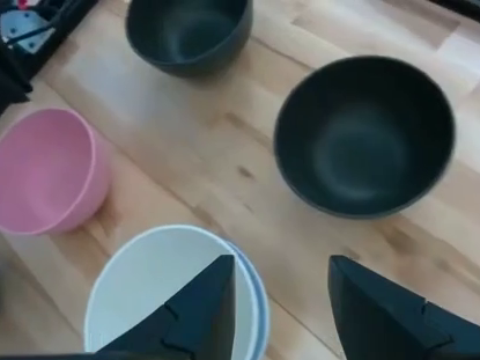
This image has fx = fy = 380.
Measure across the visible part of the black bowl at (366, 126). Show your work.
Real size: about 14.8 cm
Edges: (275, 137), (453, 137)
Size in pixels = 453 - 275 = 178 px
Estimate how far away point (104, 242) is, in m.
0.445
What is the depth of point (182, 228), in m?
0.306
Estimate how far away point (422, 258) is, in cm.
34.8
